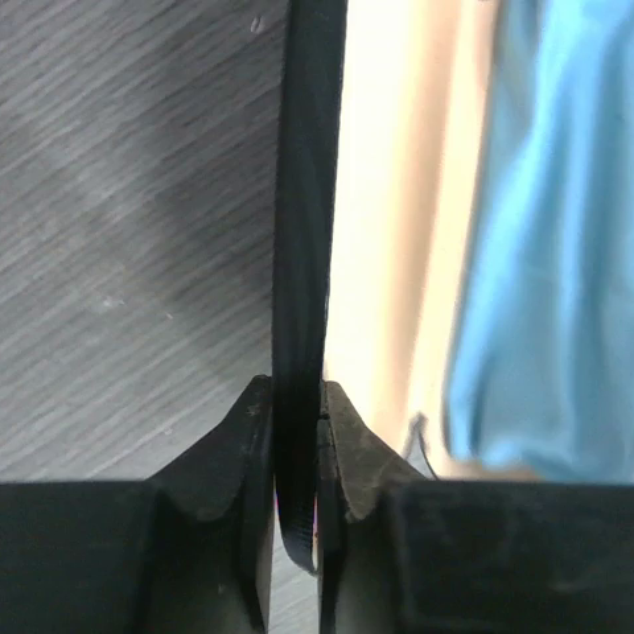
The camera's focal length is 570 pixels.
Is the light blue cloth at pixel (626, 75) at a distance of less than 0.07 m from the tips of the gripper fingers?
no
